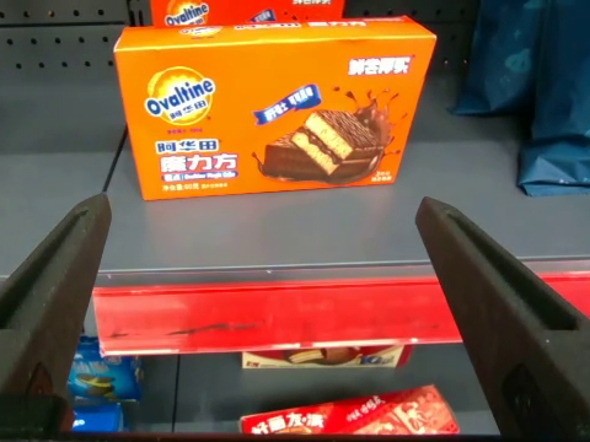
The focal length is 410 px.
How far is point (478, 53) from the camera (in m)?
0.357
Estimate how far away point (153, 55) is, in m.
0.216
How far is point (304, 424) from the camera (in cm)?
46.2
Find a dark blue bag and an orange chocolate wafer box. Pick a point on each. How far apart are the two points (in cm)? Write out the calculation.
Dark blue bag: pixel (572, 98), depth ≈ 26.9 cm
Orange chocolate wafer box: pixel (271, 104), depth ≈ 23.9 cm
Difference in the image plane ≈ 20.5 cm
Depth difference = 26.9 - 23.9 = 3.0 cm
Straight-line distance = √(difference in the image plane² + depth difference²) = √(20.5² + 3.0²) = 20.7 cm
